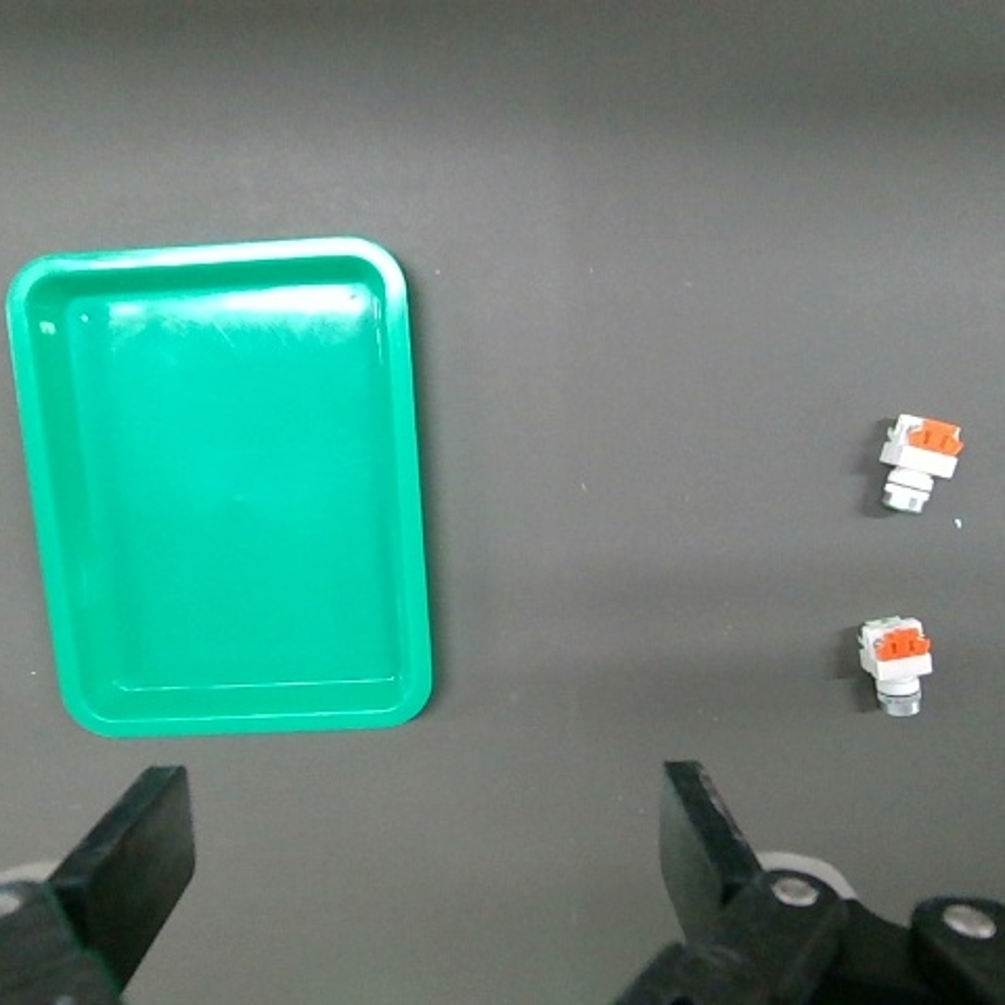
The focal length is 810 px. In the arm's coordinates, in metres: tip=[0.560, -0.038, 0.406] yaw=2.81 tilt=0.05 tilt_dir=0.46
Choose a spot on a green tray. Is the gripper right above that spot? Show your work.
Green tray: at (225, 482)
Where the gripper would land: (487, 526)
Offset right in the picture ≈ -0.184 m
Offset up in the picture ≈ 0.034 m
Picture right, in the arm's axes = (cos(yaw), sin(yaw)) = (cos(2.81), sin(2.81)) = (-0.946, 0.326)
Picture up, in the arm's axes = (-sin(yaw), cos(yaw)) = (-0.326, -0.946)
Move = offset right × picture right + offset up × picture up = -0.184 × (-0.946, 0.326) + 0.034 × (-0.326, -0.946) = (0.163, -0.092) m
Target = tip + move = (0.560, -0.038) + (0.163, -0.092) = (0.723, -0.130) m
Distance to move = √(0.163² + (-0.092)²) = 0.187 m
Lined up (within 0.02 m)? 0.187 ≥ 0.02, so no
